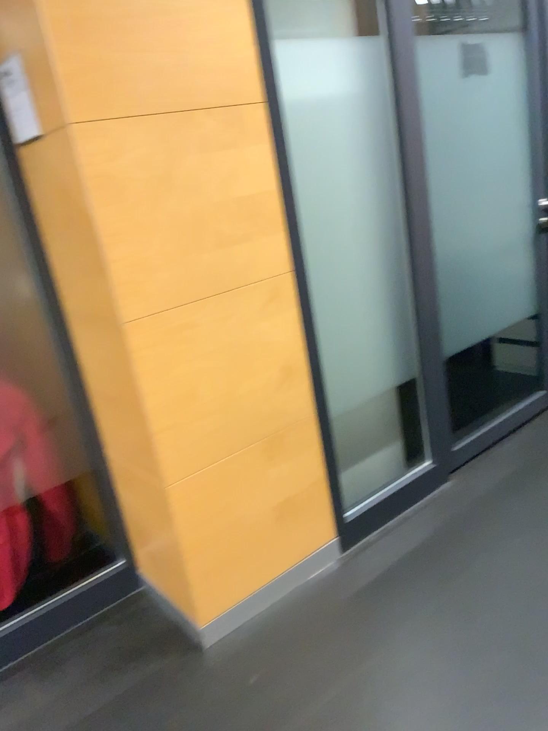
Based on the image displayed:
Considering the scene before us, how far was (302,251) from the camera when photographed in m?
2.09

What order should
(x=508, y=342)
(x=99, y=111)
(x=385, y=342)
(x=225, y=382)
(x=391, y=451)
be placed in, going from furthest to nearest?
1. (x=508, y=342)
2. (x=391, y=451)
3. (x=385, y=342)
4. (x=225, y=382)
5. (x=99, y=111)

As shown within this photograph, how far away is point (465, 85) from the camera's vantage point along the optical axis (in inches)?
96.1

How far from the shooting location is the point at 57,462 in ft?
6.94

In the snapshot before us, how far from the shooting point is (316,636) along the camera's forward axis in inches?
74.6

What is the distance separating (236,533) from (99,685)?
598 mm

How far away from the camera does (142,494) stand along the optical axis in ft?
6.28

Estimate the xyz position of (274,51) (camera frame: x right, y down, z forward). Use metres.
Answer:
(0.00, -0.96, 1.92)

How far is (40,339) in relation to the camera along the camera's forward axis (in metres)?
1.96

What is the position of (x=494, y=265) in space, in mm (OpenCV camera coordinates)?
(991, -412, 2742)

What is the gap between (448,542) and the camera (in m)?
2.23

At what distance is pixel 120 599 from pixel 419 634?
1079 mm

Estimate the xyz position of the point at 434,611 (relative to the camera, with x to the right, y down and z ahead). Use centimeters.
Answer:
(50, 79, 191)

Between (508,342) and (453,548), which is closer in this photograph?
(453,548)

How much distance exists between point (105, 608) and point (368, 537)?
1005 millimetres

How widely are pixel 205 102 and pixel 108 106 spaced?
29 cm

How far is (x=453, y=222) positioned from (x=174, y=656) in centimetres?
191

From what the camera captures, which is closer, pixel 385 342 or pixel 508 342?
pixel 385 342

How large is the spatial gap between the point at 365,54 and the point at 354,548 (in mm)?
1762

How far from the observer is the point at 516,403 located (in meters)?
3.23

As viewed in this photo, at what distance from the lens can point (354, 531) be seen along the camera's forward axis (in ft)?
7.64

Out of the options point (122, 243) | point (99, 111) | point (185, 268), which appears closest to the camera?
point (99, 111)
